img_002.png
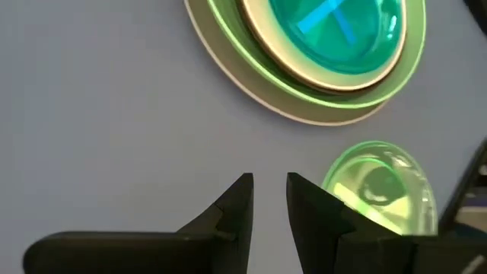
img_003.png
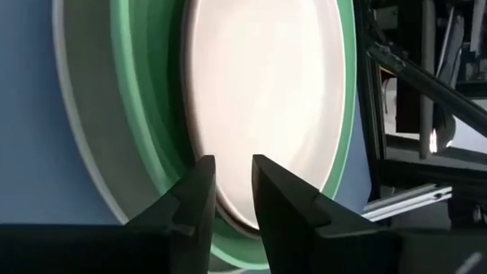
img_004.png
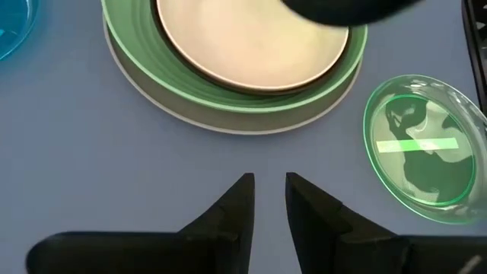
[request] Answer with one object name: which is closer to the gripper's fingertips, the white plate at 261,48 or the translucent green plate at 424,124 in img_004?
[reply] The white plate
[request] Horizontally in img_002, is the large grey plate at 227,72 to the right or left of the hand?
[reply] Left
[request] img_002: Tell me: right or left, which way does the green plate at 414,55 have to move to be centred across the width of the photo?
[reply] Left
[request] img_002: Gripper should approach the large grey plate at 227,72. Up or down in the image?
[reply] Up
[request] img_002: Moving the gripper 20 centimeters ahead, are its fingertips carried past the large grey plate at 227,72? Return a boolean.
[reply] True
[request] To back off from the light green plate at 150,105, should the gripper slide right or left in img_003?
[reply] Right
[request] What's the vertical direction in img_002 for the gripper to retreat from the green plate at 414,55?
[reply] Down
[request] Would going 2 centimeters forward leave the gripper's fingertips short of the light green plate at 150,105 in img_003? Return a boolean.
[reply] False
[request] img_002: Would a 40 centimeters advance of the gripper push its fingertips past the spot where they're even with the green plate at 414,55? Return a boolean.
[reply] True
